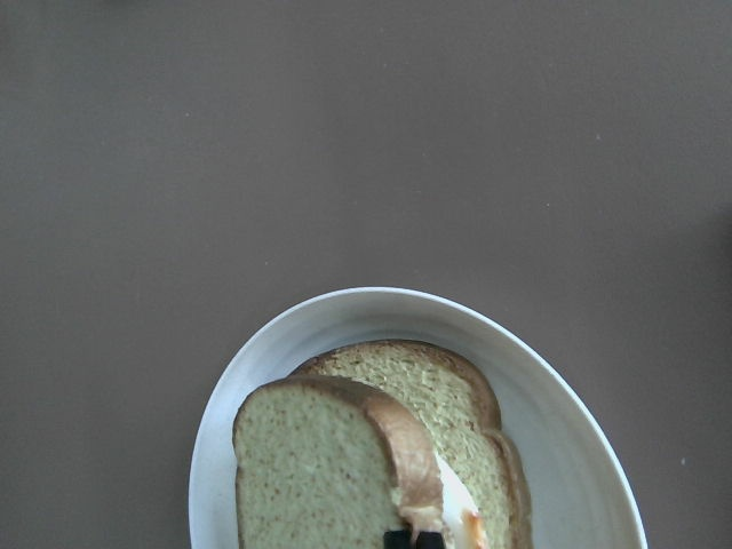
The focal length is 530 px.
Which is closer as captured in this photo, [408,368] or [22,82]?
[408,368]

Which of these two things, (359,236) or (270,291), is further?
(270,291)

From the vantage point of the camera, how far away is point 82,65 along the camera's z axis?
36.3 cm

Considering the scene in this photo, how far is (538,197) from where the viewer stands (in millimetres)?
216

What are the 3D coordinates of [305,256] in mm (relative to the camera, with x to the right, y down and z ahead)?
(-31, -8, 268)

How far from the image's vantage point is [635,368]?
19.7 cm

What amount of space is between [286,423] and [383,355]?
0.189 ft

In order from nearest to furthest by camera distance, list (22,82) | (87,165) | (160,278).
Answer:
1. (160,278)
2. (87,165)
3. (22,82)

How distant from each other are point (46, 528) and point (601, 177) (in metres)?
0.402

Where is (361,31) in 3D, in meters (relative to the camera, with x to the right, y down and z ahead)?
(-0.003, -0.118, 0.259)

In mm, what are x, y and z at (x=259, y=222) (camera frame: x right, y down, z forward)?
(-58, -27, 283)

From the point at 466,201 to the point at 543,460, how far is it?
0.358ft

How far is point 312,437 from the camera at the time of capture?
170mm

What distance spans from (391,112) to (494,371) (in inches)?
5.01

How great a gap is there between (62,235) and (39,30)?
16.0 centimetres

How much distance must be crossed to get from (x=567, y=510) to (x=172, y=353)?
0.731 ft

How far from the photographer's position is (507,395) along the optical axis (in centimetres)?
20.9

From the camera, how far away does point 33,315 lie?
375 mm

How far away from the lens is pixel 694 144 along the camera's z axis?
0.626ft

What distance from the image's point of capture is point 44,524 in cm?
35.7

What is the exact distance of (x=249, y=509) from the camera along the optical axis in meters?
0.193

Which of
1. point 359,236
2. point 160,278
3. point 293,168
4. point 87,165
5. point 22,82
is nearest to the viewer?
point 359,236
